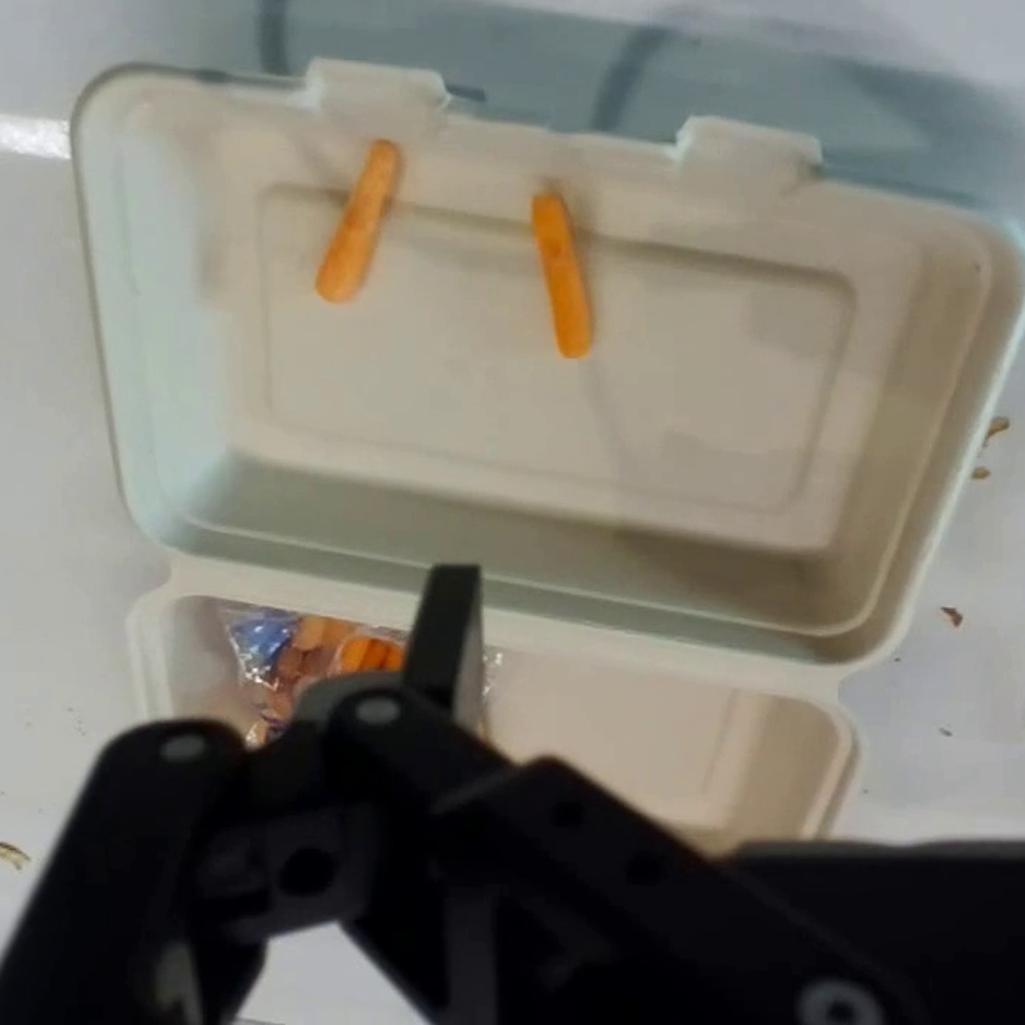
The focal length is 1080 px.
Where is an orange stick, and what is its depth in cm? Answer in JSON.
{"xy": [356, 236], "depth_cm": 28.0}
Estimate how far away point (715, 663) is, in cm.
31.8
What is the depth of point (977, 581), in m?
0.338
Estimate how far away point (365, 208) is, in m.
0.276
